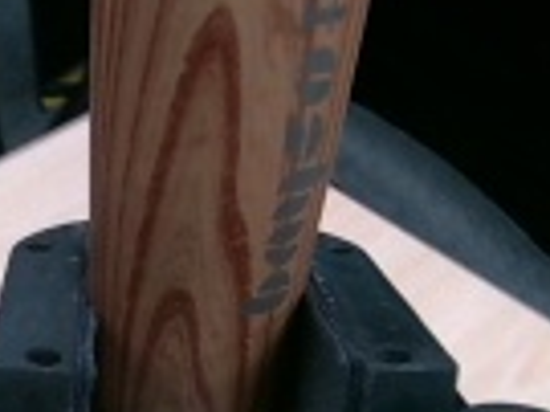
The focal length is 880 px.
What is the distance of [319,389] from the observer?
88mm

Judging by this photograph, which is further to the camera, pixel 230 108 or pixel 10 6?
pixel 10 6

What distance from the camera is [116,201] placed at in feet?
0.276

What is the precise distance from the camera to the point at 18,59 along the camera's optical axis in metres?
1.890

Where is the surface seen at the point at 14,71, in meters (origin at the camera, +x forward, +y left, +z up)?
(1.851, 0.554, 0.288)

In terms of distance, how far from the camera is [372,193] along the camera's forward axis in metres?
1.576

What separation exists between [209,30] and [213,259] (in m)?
0.022

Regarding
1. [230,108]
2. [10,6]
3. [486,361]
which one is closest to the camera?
[230,108]

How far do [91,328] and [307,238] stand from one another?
0.078ft

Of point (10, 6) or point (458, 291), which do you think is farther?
point (10, 6)

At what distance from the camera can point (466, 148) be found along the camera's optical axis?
4.879ft

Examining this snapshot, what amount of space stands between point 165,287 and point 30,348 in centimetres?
1.4

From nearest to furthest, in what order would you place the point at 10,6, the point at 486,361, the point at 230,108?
the point at 230,108, the point at 486,361, the point at 10,6

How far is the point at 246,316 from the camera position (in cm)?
8.9

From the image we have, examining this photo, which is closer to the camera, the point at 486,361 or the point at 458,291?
the point at 486,361

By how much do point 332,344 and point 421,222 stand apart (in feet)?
4.754

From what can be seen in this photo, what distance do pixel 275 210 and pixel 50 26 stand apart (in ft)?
6.113

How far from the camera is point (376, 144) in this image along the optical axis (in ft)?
5.440

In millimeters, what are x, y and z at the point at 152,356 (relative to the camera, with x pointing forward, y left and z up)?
(90, 13, -16)

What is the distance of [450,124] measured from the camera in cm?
149.1

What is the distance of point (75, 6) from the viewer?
1810 millimetres

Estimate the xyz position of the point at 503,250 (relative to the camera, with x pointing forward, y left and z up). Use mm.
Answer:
(1467, -351, -75)
